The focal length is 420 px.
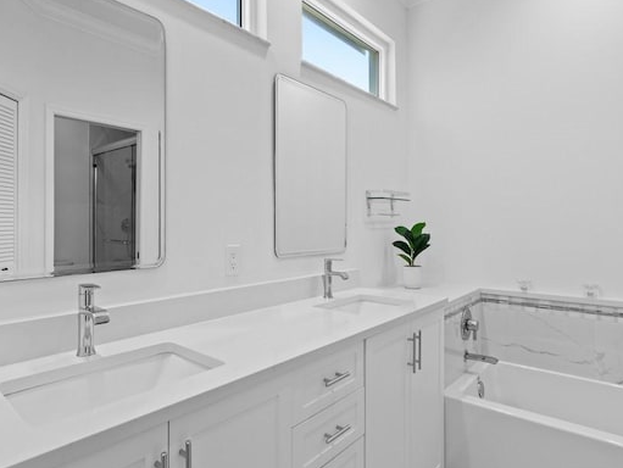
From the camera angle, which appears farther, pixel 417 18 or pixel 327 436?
pixel 417 18

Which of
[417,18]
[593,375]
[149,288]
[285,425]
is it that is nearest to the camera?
[285,425]

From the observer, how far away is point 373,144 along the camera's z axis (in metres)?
2.57

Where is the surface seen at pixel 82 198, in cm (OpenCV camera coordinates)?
(-66, -10, 120)

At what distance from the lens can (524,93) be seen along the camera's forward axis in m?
2.51

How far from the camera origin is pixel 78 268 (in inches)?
47.1

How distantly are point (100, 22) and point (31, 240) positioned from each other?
0.67 meters

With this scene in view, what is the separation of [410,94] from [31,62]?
2422mm

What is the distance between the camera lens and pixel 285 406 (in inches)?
42.6

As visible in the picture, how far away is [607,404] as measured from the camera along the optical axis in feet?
7.01

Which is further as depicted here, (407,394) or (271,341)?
(407,394)

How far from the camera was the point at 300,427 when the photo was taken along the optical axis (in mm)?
1131

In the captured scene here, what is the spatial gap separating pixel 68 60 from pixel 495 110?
7.70ft

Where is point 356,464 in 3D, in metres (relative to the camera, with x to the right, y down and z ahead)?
(0.14, 0.74, 1.36)

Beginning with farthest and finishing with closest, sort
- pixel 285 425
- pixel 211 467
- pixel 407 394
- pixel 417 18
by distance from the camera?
pixel 417 18
pixel 407 394
pixel 285 425
pixel 211 467

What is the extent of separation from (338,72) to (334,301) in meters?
1.34

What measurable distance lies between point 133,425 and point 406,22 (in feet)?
9.95

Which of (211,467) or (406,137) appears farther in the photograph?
(406,137)

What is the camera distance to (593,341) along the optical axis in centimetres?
225

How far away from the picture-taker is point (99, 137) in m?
1.24

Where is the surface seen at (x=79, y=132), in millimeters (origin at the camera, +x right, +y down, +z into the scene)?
(-664, -292, 1192)

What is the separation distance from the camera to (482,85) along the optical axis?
2665 mm

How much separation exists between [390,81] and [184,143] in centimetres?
180
